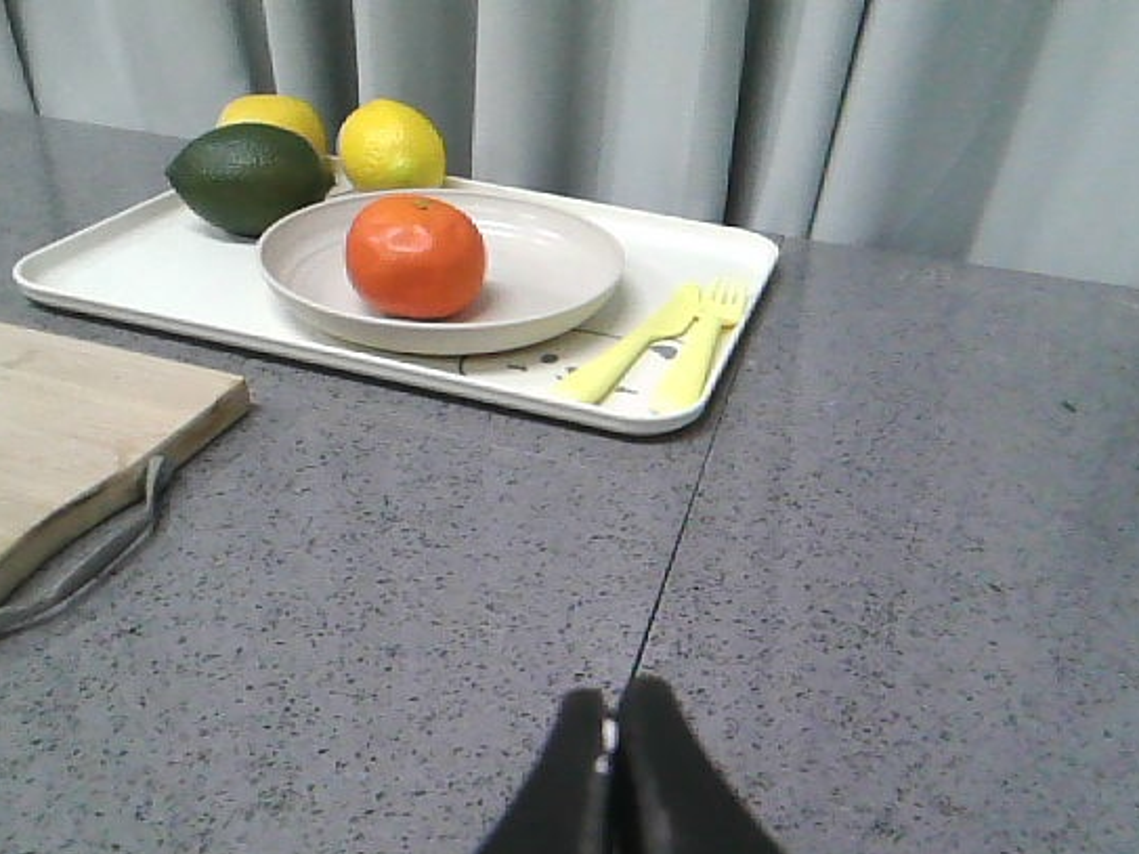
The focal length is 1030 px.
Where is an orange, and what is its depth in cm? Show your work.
Position in the image: (416, 257)
Endpoints: (347, 255), (485, 255)
Size in the image = 485 − 347 = 138 px
True size ≈ 7.0 cm
Distance = focal length × true size / size in the image = 1030 × 7.0 / 138 = 52.2 cm
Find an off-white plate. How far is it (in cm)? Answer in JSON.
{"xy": [556, 267], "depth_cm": 62.8}
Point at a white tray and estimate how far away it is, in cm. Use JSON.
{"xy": [149, 267], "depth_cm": 59.4}
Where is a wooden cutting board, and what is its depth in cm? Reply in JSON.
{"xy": [57, 420], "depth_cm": 42.8}
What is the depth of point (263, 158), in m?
0.60
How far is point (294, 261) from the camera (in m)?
0.58
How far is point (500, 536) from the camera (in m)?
0.41
